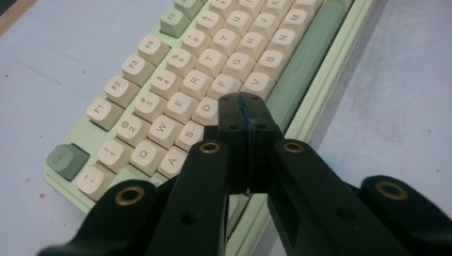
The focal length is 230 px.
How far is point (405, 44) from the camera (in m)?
0.162
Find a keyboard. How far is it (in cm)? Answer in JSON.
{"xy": [264, 48], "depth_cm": 15.8}
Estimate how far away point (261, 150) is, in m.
0.086
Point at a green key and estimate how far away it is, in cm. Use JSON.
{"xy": [66, 159], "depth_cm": 14.1}
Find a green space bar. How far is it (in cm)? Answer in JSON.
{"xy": [295, 79], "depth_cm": 13.8}
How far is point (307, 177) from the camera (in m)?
0.065
